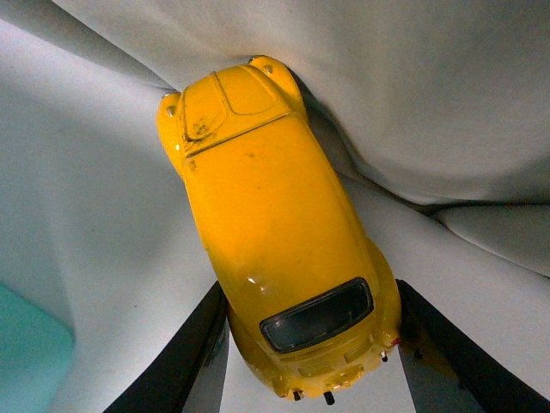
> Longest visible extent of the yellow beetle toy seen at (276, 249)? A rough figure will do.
Roughly 83 millimeters.
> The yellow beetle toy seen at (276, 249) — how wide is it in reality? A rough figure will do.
34 millimeters, roughly.
